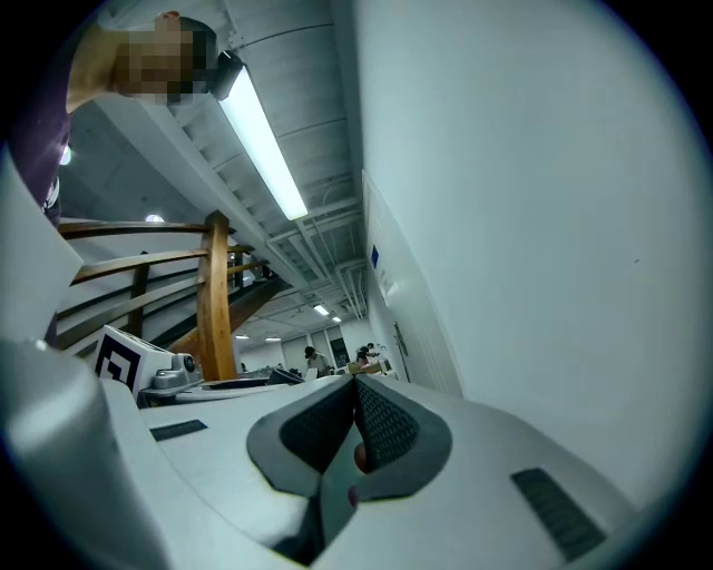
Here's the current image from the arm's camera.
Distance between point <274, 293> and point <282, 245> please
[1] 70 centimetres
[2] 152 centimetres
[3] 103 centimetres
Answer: [1]
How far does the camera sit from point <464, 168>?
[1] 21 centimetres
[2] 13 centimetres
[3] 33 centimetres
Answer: [3]
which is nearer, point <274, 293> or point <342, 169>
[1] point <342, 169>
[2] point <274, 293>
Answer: [1]
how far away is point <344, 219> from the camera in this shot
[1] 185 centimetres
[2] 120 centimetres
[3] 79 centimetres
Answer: [1]
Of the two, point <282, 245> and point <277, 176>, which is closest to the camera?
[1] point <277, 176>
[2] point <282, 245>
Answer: [1]
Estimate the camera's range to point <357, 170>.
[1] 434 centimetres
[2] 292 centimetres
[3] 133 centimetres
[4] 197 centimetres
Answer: [3]
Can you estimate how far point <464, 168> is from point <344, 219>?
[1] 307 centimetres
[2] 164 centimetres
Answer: [2]
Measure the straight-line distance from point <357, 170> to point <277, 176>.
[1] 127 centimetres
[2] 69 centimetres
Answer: [2]
